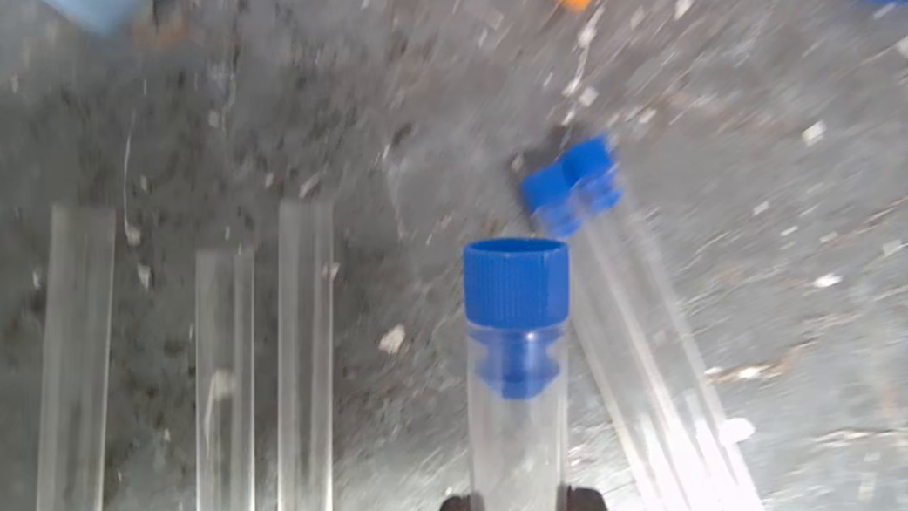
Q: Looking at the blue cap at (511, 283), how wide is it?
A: about 1.6 cm
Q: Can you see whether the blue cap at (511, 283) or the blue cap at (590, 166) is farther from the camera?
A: the blue cap at (590, 166)
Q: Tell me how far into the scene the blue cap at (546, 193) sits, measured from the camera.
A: about 18.1 cm
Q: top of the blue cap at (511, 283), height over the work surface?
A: about 10.3 cm
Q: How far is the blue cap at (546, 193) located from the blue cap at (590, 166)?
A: about 1.6 cm
